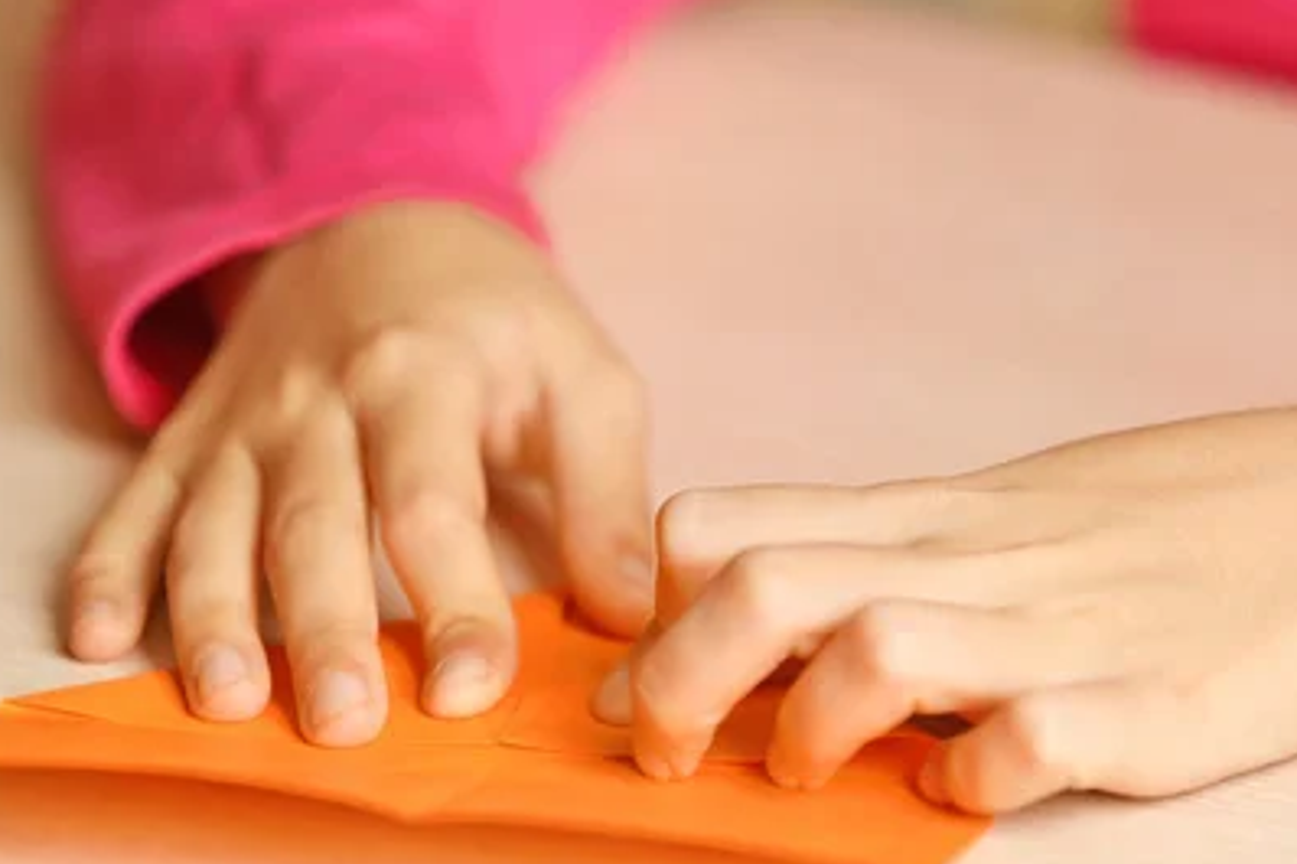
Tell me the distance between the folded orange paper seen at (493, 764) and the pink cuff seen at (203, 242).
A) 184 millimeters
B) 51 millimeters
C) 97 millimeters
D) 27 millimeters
A)
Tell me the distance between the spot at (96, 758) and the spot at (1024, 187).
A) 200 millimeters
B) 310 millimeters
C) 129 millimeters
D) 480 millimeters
B)
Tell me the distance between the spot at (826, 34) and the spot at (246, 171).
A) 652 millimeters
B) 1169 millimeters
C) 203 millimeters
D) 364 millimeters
C)
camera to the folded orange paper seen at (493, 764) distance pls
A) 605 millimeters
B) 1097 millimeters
A)
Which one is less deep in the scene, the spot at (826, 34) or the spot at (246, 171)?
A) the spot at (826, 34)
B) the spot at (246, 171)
B)
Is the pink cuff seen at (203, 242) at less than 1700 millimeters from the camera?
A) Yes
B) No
A)
